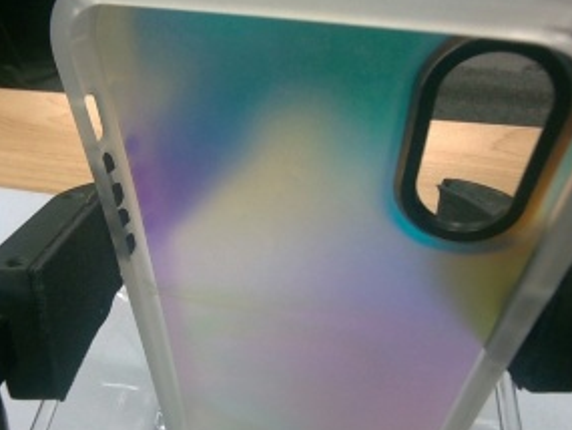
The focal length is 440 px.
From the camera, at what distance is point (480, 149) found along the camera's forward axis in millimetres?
260

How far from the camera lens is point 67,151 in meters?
0.27

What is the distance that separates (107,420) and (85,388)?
1.6 cm

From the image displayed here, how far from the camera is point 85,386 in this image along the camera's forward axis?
0.536 feet

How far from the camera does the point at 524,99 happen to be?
132.4 cm

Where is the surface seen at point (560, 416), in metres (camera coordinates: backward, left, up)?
(-0.162, -0.096, -0.071)

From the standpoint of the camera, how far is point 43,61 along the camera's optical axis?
1.32m

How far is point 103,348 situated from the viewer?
0.565ft

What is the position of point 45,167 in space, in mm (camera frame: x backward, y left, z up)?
(-262, 152, 30)

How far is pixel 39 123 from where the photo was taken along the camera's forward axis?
0.937ft

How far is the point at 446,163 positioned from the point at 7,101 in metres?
0.30

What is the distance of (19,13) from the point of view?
3.915 ft

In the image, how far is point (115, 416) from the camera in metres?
0.16

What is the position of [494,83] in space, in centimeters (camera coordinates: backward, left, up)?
(-136.8, -62.1, 39.4)
